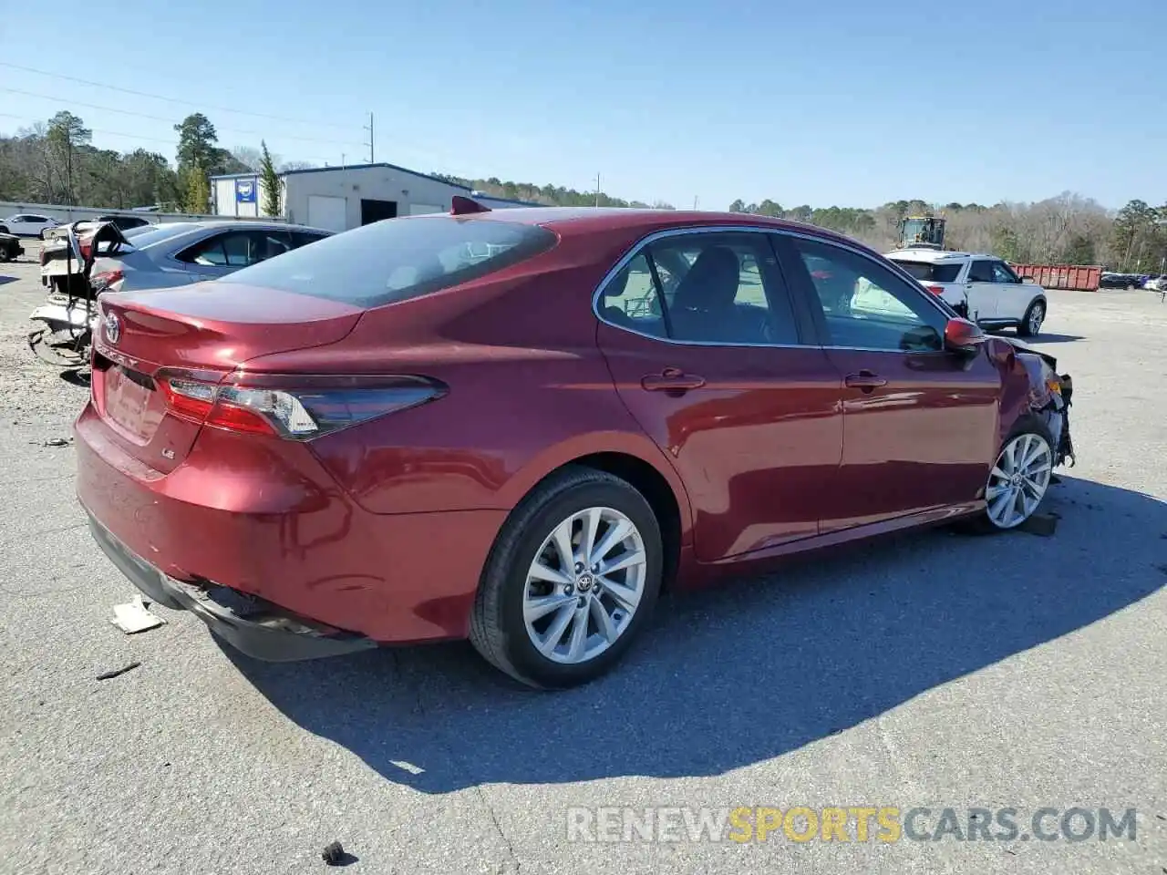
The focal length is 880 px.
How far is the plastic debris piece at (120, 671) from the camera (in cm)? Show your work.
Edges: (96, 679), (140, 664)
Actual size ≈ 16.9 cm
Size in pixels = √((140 - 96)² + (679 - 664)²) = 46 px
Depth = focal length · actual size / size in pixels = 880 · 16.9 / 46 = 323.3 cm
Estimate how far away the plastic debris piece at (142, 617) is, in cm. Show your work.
Edges: (112, 610), (165, 623)
Actual size ≈ 22.0 cm
Size in pixels = √((165 - 112)² + (623 - 610)²) = 55 px
Depth = focal length · actual size / size in pixels = 880 · 22.0 / 55 = 352.0 cm
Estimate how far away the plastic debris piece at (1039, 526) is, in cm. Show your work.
Edges: (1021, 525), (1058, 525)
Actual size ≈ 21.9 cm
Size in pixels = 1058 - 1021 = 37 px
Depth = focal length · actual size / size in pixels = 880 · 21.9 / 37 = 520.9 cm
